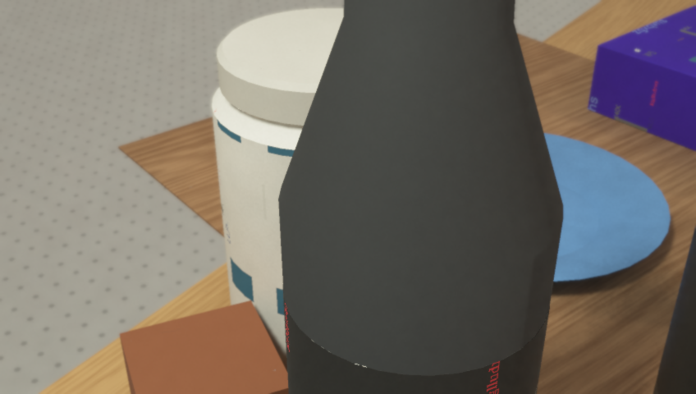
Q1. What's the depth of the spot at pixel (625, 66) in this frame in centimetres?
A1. 49.5 centimeters

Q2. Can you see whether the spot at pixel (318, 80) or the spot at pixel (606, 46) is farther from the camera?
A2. the spot at pixel (606, 46)

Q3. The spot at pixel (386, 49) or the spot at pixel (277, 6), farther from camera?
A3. the spot at pixel (277, 6)

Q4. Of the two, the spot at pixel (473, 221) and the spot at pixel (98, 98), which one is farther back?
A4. the spot at pixel (98, 98)

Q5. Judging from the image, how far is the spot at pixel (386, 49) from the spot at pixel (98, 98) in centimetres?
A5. 210.6 centimeters

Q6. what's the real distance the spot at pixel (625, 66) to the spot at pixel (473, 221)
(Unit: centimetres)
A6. 38.1 centimeters

